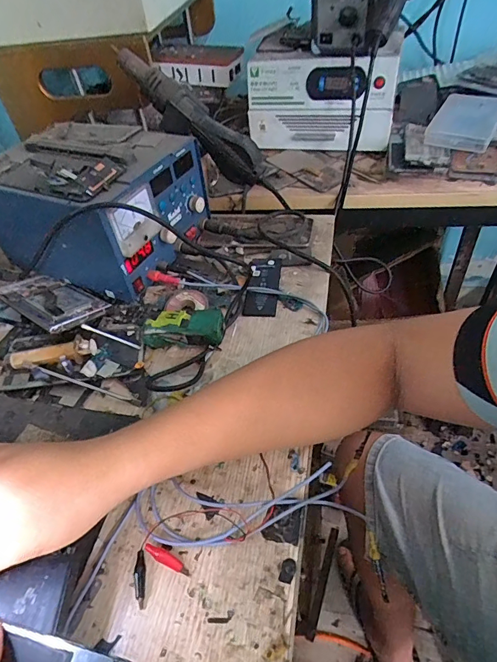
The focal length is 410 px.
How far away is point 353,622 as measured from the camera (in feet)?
2.855

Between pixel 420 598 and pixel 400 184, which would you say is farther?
pixel 400 184

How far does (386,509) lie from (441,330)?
13.09 inches

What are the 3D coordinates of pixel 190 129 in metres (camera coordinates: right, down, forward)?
(-0.074, -0.259, 0.529)

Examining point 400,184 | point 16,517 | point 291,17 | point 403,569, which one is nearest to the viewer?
point 16,517

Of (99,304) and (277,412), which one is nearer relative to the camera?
(277,412)

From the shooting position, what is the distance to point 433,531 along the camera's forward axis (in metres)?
0.520

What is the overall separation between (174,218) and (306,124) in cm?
36.8

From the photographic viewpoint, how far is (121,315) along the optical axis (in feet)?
1.633

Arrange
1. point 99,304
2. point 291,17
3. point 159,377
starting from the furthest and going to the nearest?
point 291,17 → point 99,304 → point 159,377

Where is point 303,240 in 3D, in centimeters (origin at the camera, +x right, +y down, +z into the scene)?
(7.4, -12.3, 56.2)

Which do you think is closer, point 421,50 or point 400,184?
point 400,184

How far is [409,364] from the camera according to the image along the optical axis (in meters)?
0.335

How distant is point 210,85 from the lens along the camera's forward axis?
0.862 metres

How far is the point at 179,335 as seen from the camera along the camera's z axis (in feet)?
1.431

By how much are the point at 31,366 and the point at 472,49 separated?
917mm

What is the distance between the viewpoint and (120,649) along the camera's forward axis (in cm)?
27.9

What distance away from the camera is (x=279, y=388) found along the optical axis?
0.329 metres

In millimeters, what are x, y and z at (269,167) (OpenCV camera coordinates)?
(36, -284, 719)

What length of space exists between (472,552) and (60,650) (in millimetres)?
448

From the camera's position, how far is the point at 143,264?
0.502 m

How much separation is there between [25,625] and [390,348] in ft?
1.058

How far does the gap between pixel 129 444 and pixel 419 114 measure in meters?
0.896
